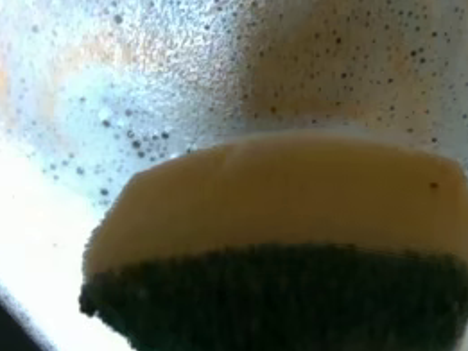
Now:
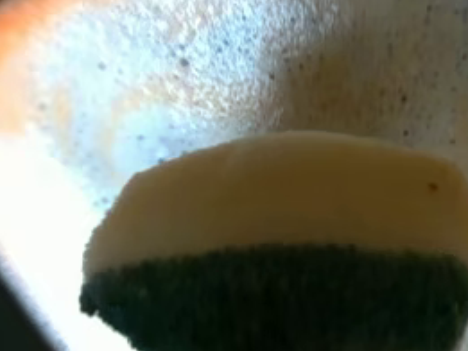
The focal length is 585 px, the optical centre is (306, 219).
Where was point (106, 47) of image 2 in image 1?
[38, 8]
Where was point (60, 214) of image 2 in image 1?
[8, 184]
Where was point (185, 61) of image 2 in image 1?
[119, 18]
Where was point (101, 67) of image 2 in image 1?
[34, 29]
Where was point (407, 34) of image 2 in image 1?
out of view
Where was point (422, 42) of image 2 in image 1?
out of view
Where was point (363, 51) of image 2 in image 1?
out of view
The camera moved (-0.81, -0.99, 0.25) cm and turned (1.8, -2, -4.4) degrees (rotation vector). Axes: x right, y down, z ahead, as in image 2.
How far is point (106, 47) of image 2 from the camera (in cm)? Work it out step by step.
Same point in image 1: (38, 8)
Lens distortion: small
With the camera's turn undone = (38, 8) rotated by (-1.8, 2, 4.4) degrees = (81, 13)
Parallax in y = 13 - 47 = -34 px
Pixels from centre = 13 - 219 = -206 px
Depth = (focal length × move down - pixels from centre × move ahead) / parallax = (585 × (-0.99) - (-206) × 0.25) / (-34) = (-579.15 - (-51.5)) / (-34) = -527.65 / (-34) = 15.5 cm
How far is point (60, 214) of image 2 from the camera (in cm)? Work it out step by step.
Same point in image 1: (8, 184)
Lens distortion: small
With the camera's turn undone = (8, 184) rotated by (-1.8, 2, 4.4) degrees = (37, 181)
Parallax in y = 181 - 214 = -33 px
Pixels from centre = 181 - 219 = -38 px
Depth = (focal length × move down - pixels from centre × move ahead) / parallax = (585 × (-0.99) - (-38) × 0.25) / (-33) = (-579.15 - (-9.5)) / (-33) = -569.65 / (-33) = 17.3 cm
